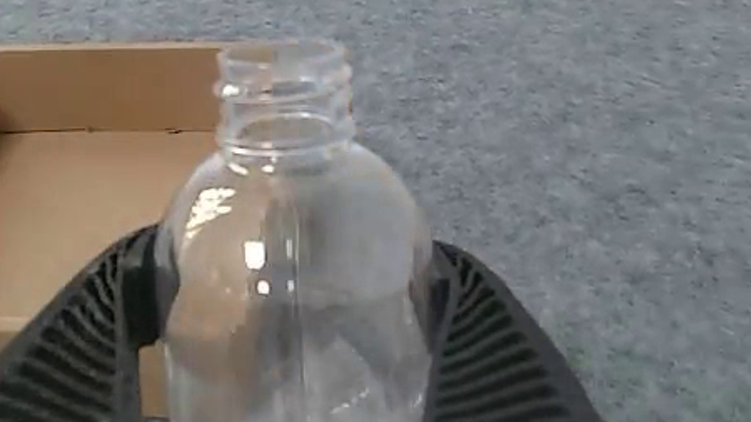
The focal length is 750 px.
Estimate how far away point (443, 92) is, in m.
0.391
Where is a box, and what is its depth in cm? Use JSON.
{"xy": [37, 154], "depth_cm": 37.3}
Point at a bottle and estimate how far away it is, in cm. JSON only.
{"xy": [292, 254], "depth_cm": 11.1}
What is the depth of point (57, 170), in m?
0.363
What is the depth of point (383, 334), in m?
0.112
